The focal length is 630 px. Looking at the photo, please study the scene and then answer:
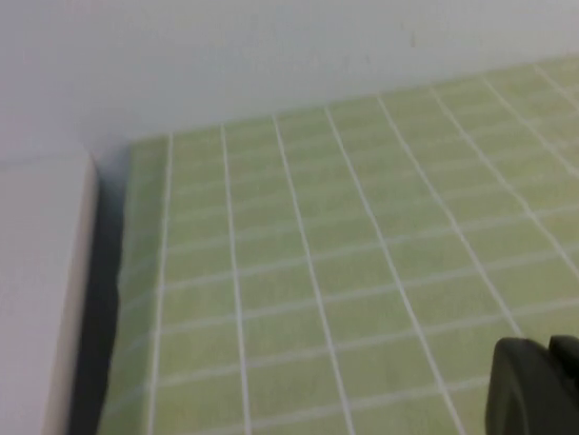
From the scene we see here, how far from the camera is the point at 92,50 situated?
54.8 cm

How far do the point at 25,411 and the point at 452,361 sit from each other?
23.4 centimetres

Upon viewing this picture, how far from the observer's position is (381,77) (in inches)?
23.78

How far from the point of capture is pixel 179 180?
534mm

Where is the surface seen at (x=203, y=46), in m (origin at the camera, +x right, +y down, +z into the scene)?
(-0.075, -0.149, 0.560)

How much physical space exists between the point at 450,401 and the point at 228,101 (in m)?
0.369

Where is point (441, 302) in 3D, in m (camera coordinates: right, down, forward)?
(0.089, 0.050, 0.374)

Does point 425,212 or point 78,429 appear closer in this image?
point 78,429

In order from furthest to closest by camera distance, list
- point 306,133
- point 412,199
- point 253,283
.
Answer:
point 306,133, point 412,199, point 253,283

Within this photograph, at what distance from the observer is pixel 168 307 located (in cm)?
40.4

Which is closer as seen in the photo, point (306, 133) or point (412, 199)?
point (412, 199)

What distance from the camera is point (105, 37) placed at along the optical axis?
1.779 feet

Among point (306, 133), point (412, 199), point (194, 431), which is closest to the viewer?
point (194, 431)

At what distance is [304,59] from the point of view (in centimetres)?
58.2

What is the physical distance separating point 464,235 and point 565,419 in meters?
0.349

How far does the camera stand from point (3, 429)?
345 millimetres

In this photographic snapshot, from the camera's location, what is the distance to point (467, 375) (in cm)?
32.9

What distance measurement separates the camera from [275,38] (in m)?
0.565

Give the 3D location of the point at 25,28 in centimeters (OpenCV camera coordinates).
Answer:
(-21.6, -15.5, 52.8)

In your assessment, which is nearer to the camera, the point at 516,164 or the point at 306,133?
the point at 516,164

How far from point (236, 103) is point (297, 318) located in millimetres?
281

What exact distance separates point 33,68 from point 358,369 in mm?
391

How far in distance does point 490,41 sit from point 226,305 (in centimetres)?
37.3
